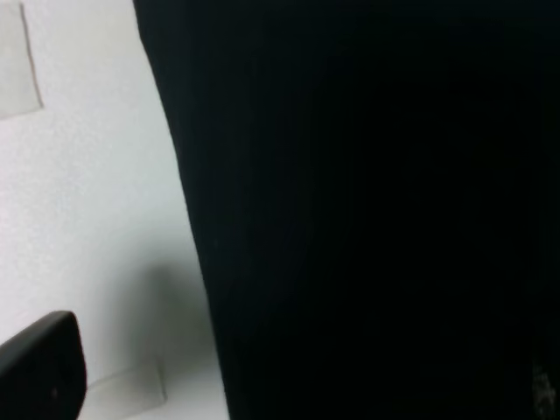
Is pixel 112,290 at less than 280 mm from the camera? Yes
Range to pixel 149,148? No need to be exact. Roughly 169 mm
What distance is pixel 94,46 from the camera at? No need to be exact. Roughly 161 mm
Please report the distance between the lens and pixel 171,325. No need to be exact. Roughly 177 mm
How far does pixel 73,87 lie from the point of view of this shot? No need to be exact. Roughly 161 mm
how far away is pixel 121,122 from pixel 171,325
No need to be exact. Roughly 68 mm
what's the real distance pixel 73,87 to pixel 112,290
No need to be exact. Roughly 64 mm
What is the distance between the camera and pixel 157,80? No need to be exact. Roughly 168 mm
